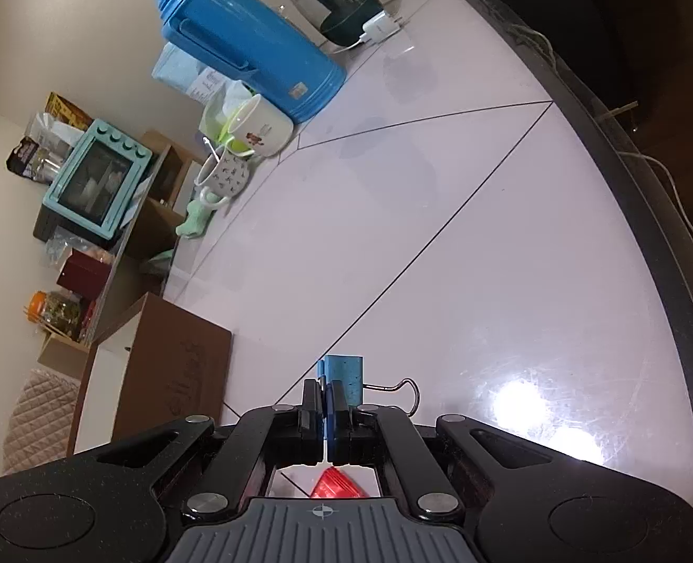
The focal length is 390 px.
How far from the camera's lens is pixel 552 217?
249 millimetres

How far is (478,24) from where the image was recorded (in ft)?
1.34

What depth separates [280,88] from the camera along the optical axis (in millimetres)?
554

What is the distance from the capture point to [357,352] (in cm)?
32.0

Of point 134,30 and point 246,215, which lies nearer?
point 246,215

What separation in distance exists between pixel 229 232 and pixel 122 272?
105.7 centimetres

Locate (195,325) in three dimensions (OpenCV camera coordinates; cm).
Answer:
(-17.1, 4.9, 41.9)

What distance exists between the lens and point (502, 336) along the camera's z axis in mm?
241

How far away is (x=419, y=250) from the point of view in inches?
12.71

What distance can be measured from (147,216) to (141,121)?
0.40 m

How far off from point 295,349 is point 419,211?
0.575ft

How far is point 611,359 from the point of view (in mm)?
185

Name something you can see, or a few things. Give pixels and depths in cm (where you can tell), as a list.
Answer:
- small appliance (342, 0): 55.6 cm
- brown cardboard box (176, 368): 38.0 cm
- blue binder clip (347, 371)
- blue thermos jug (245, 45): 48.9 cm

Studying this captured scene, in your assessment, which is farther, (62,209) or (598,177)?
(62,209)

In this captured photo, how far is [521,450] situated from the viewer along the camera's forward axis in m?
0.07

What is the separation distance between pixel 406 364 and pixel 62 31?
1541 mm

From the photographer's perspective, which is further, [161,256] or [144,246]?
[144,246]

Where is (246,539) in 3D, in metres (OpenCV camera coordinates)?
(-0.015, 0.039, 0.048)
